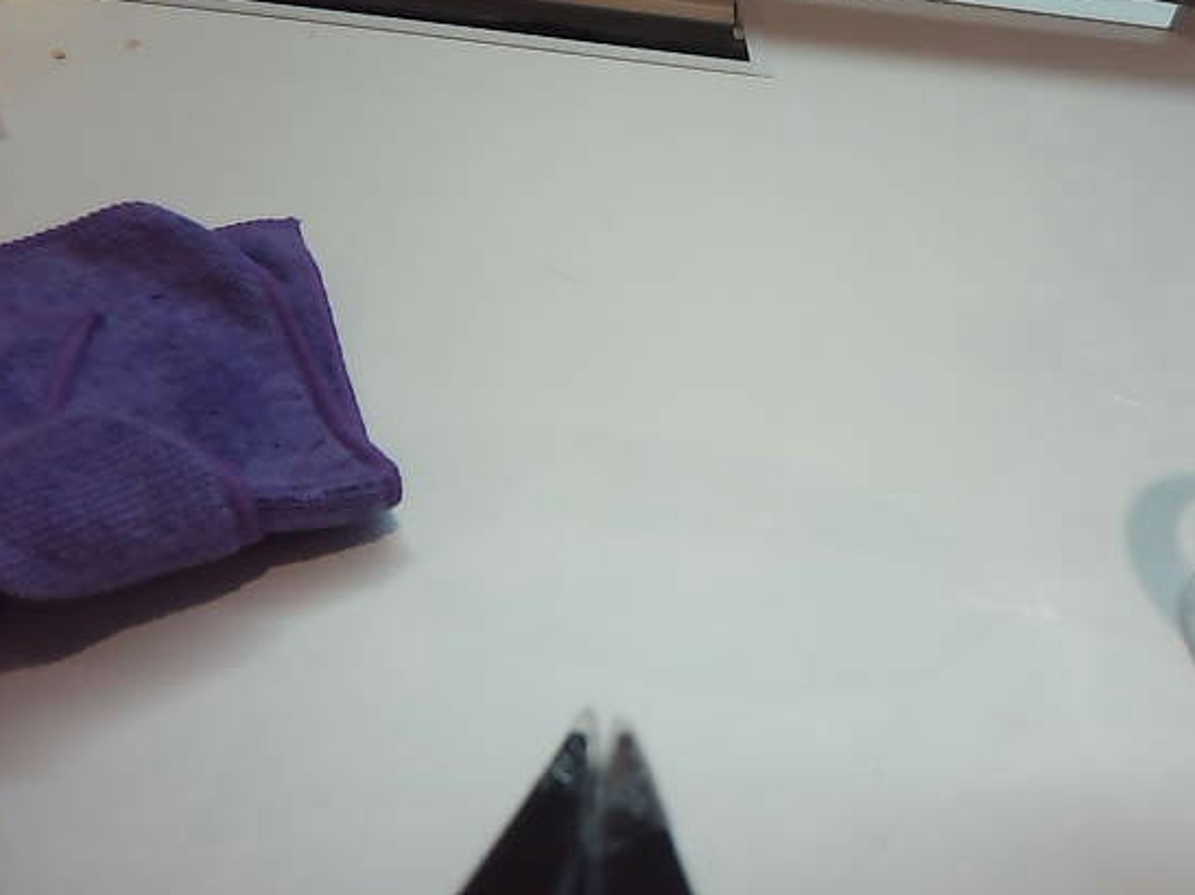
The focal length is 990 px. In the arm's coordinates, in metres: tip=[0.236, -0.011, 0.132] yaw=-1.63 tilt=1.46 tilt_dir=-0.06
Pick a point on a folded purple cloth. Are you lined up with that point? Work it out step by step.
Folded purple cloth: at (145, 396)
Going straight down, the gripper lands: below the picture
Gap right in the picture ≈ -0.134 m
Gap up in the picture ≈ 0.158 m
Picture right, in the arm's axes = (cos(yaw), sin(yaw)) = (cos(-1.63), sin(-1.63)) = (-0.059, -0.998)
Picture up, in the arm's axes = (-sin(yaw), cos(yaw)) = (0.998, -0.059)
Move = gap right × picture right + gap up × picture up = -0.134 × (-0.059, -0.998) + 0.158 × (0.998, -0.059) = (0.166, 0.124) m
Goal = tip + move = (0.236, -0.011) + (0.166, 0.124) = (0.402, 0.113) m
Length of the move = √(0.166² + 0.124²) = 0.207 m
Lined up (within 0.02 m)? 0.207 ≥ 0.02, so no
